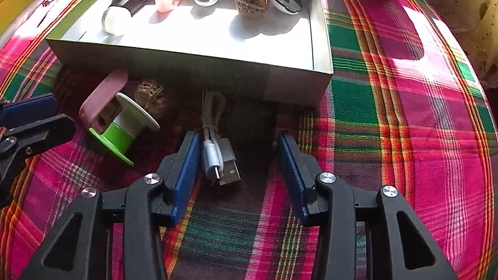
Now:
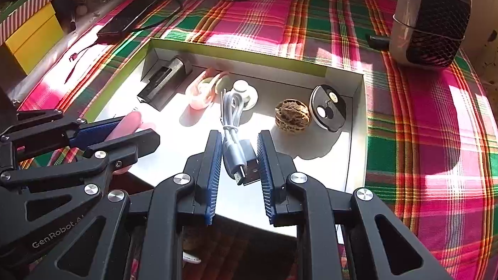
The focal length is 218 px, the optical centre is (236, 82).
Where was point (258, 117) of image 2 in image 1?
[220, 11]
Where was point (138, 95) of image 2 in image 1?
[111, 5]
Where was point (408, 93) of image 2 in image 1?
[361, 3]
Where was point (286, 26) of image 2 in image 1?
out of view
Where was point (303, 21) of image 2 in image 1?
out of view
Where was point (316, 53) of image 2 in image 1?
out of view
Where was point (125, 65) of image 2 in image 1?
out of view
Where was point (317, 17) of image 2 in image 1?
out of view
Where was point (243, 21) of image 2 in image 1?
out of view
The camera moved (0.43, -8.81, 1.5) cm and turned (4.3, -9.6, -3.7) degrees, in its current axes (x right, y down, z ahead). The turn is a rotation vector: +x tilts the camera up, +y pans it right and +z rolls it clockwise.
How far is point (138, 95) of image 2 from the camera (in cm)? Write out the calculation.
Match in image 1: (111, 5)
Lens distortion: too large to triangulate
Depth ≈ 20.7 cm
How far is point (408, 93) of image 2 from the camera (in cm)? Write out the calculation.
Match in image 1: (361, 3)
Lens distortion: too large to triangulate
Depth ≈ 19.8 cm
